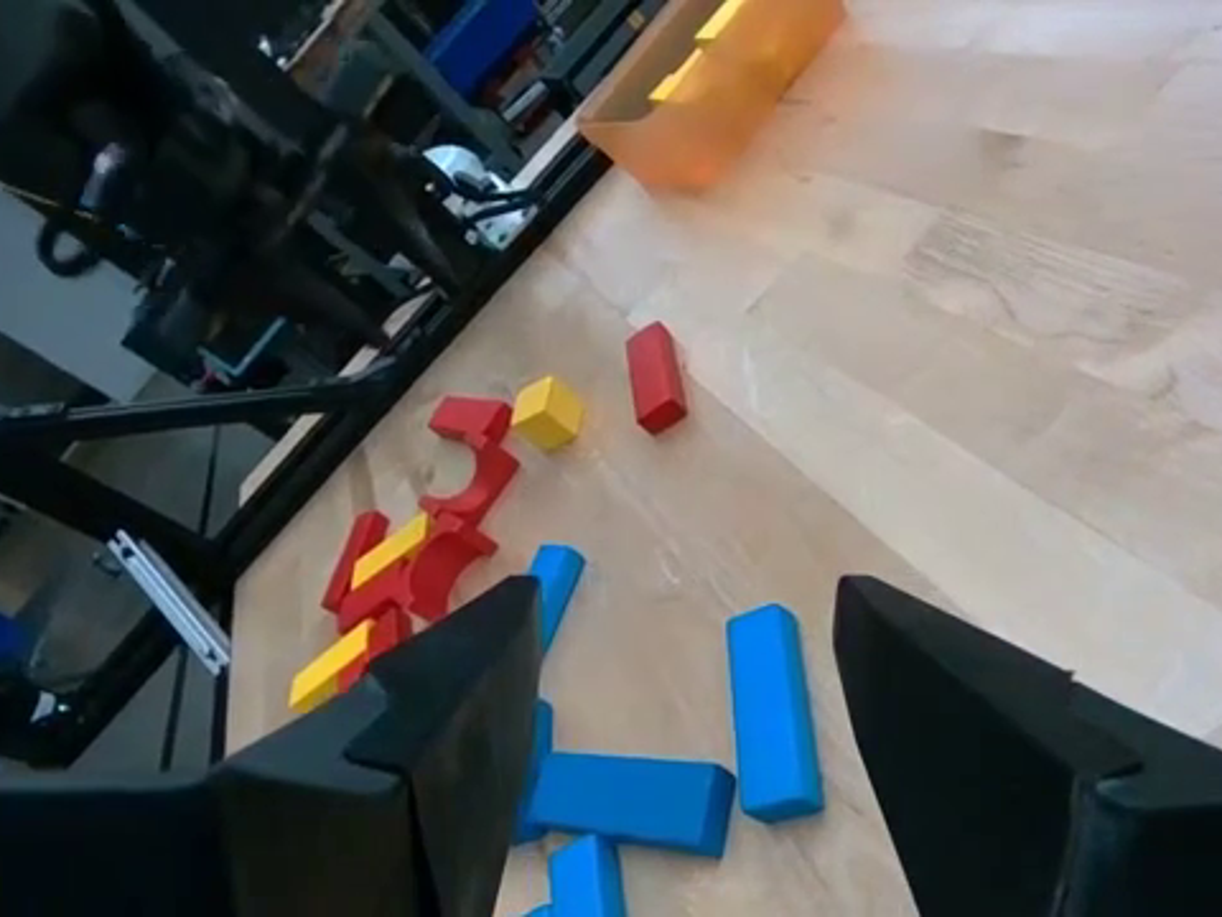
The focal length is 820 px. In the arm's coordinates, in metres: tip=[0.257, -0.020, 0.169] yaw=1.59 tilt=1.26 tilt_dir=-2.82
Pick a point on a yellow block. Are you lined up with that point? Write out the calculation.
Yellow block: at (548, 411)
Going straight down, the gripper lands at: (1150, 909)
Gap right in the picture ≈ -0.203 m
Gap up in the picture ≈ 0.307 m
Picture right, in the arm's axes = (cos(yaw), sin(yaw)) = (cos(1.59), sin(1.59)) = (-0.019, 1.000)
Picture up, in the arm's axes = (-sin(yaw), cos(yaw)) = (-1.000, -0.019)
Move = gap right * picture right + gap up * picture up = -0.203 * (-0.019, 1.000) + 0.307 * (-1.000, -0.019) = (-0.303, -0.209) m
New position = tip + move = (0.257, -0.020) + (-0.303, -0.209) = (-0.046, -0.229) m
Length of the move = sqrt((-0.303)^2 + (-0.209)^2) = 0.368 m
Lined up (within 0.02 m)? 0.368 >= 0.02, so no
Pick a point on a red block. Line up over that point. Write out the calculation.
Red block: at (650, 347)
Going straight down, the gripper lands at: (1150, 909)
Gap right in the picture ≈ -0.132 m
Gap up in the picture ≈ 0.318 m
Picture right, in the arm's axes = (cos(yaw), sin(yaw)) = (cos(1.59), sin(1.59)) = (-0.019, 1.000)
Picture up, in the arm's axes = (-sin(yaw), cos(yaw)) = (-1.000, -0.019)
Move = gap right * picture right + gap up * picture up = -0.132 * (-0.019, 1.000) + 0.318 * (-1.000, -0.019) = (-0.315, -0.138) m
New position = tip + move = (0.257, -0.020) + (-0.315, -0.138) = (-0.058, -0.158) m
Length of the move = sqrt((-0.315)^2 + (-0.138)^2) = 0.344 m
Lined up before the move (within 0.02 m)? 0.344 >= 0.02, so no
